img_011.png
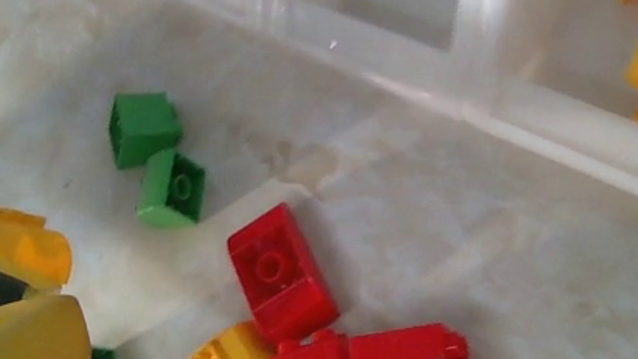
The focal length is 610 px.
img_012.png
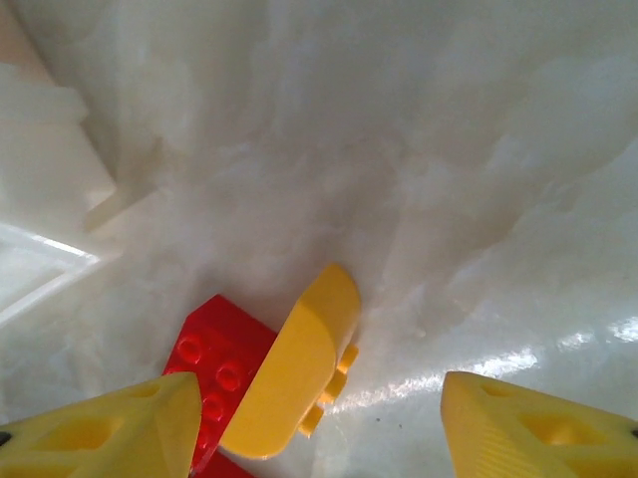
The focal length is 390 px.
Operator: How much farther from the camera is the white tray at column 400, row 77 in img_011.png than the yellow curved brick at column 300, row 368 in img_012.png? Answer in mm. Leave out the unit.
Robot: 181
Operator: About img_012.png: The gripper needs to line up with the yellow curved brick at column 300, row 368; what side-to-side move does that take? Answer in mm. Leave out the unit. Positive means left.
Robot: 6
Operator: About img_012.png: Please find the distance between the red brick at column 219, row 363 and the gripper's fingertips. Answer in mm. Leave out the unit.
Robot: 52
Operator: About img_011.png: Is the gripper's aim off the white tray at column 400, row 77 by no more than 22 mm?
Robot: no
